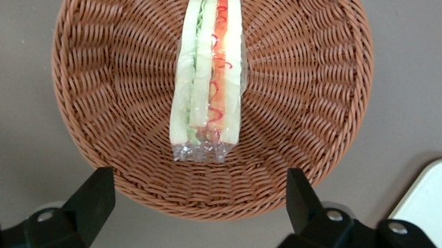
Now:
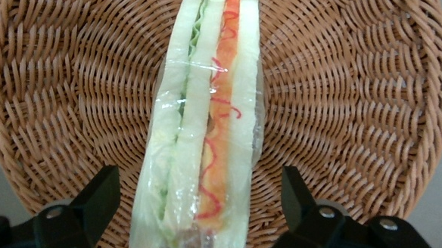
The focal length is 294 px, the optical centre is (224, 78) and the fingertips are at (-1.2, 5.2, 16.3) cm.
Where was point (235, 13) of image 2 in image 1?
[224, 7]
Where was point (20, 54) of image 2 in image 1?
[78, 44]
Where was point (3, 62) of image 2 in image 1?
[68, 49]
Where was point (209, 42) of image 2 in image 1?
[209, 25]
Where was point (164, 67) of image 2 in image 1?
[182, 41]
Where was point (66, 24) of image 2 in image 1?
[106, 23]
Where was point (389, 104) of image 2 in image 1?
[336, 65]
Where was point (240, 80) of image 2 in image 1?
[230, 46]
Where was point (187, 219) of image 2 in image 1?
[203, 122]
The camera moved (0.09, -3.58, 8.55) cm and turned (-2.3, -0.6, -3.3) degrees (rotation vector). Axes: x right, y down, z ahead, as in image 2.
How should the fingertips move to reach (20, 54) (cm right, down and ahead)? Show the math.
Same point in image 1: (78, 44)
Lens distortion: small
With the camera's turn undone = (78, 44) rotated by (2.3, 0.6, 3.3) degrees = (83, 24)
Shift in x = 83 − 20 = 63 px
Pixels from centre = 83 − 224 = -141 px
Depth = (focal length × move right − pixels from centre × move ahead) ÷ shift = (294 × 0.09 − (-141) × 8.55) ÷ 63 = (26.46 − (-1205.55)) ÷ 63 = 1232.01 ÷ 63 = 19.6 cm
Right of the camera = (x − centre x) × depth ÷ focal length = (20 − 224) × 19.6 ÷ 294 = -13.6 cm
Down from the camera = (y − centre y) × depth ÷ focal length = (54 − 78) × 19.6 ÷ 294 = -1.6 cm
Offset = (right, down, depth) − fingertips = (-13.6, -1.6, 19.6) − (-1.2, 5.2, 16.3) = (-12.4, -6.8, 3.3) cm
Between the fingers? no
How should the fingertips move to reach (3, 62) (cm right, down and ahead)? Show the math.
Same point in image 1: (68, 49)
Lens distortion: small
With the camera's turn undone = (68, 49) rotated by (2.3, 0.6, 3.3) degrees = (73, 28)
Shift in x = 73 − 3 = 70 px
Pixels from centre = 73 − 224 = -151 px
Depth = (focal length × move right − pixels from centre × move ahead) ÷ shift = (294 × 0.09 − (-151) × 8.55) ÷ 70 = (26.46 − (-1291.05)) ÷ 70 = 1317.51 ÷ 70 = 18.8 cm
Right of the camera = (x − centre x) × depth ÷ focal length = (3 − 224) × 18.8 ÷ 294 = -14.1 cm
Down from the camera = (y − centre y) × depth ÷ focal length = (62 − 78) × 18.8 ÷ 294 = -1.0 cm
Offset = (right, down, depth) − fingertips = (-14.1, -1.0, 18.8) − (-1.2, 5.2, 16.3) = (-12.9, -6.2, 2.5) cm
Between the fingers? no
